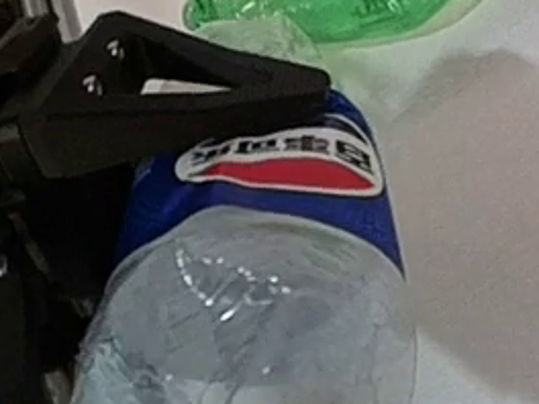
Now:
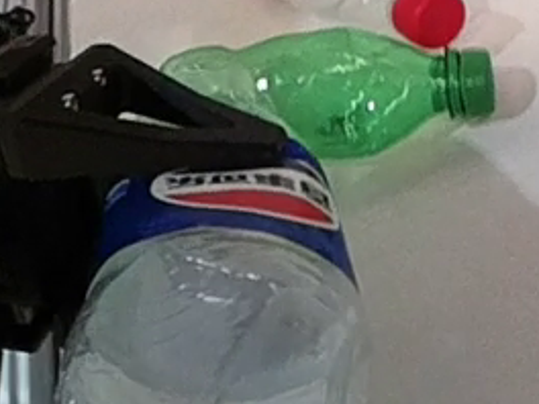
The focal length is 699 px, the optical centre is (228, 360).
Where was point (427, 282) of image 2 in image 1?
[499, 140]
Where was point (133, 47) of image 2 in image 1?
out of view
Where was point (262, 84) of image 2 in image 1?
out of view
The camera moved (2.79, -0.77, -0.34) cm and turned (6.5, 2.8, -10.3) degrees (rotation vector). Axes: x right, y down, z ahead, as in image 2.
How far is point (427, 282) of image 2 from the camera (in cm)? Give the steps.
In image 1: (499, 140)
Lens distortion: too large to triangulate
Depth ≈ 27.7 cm
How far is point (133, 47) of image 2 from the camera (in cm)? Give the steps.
In image 1: out of view, so can't triangulate
Depth ≈ 46.3 cm
